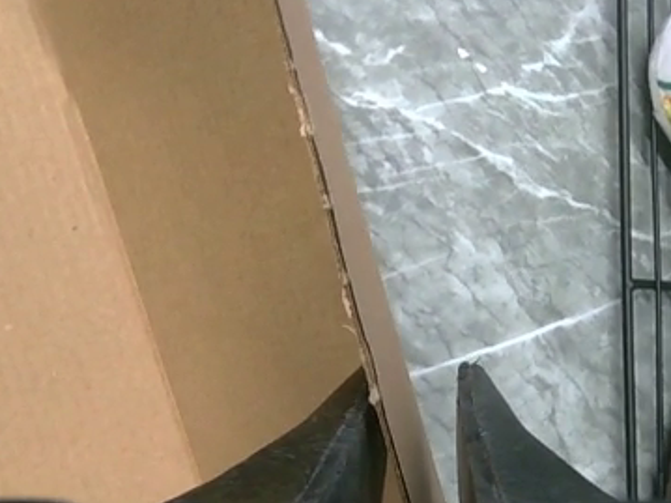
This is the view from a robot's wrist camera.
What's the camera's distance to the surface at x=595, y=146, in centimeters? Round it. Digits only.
34
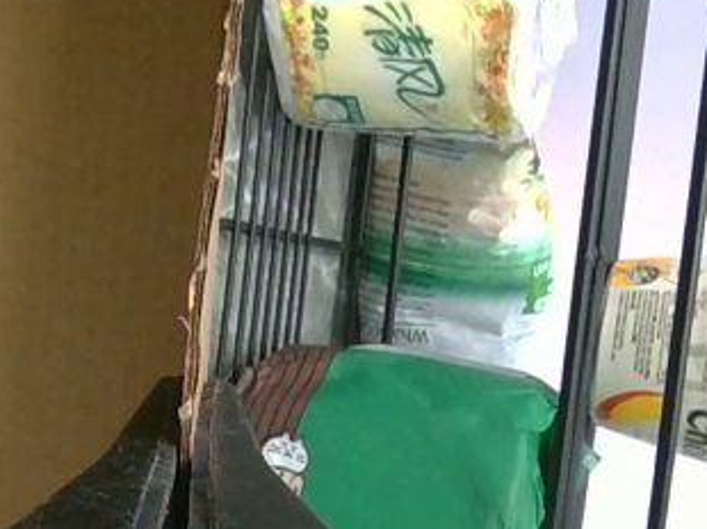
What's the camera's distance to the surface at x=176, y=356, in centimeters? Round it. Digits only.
15
